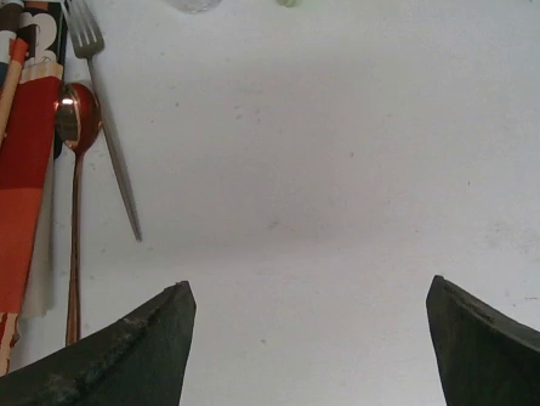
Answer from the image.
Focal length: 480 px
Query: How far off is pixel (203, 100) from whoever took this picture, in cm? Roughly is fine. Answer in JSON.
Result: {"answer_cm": 40}
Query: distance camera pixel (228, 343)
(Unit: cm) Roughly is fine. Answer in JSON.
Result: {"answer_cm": 35}
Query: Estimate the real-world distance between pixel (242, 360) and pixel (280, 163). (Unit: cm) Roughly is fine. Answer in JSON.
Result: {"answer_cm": 15}
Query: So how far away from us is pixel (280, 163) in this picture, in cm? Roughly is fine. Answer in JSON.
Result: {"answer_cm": 38}
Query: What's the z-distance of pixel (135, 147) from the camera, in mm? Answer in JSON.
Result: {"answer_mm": 395}
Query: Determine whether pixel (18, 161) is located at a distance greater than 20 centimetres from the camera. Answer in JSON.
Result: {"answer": true}
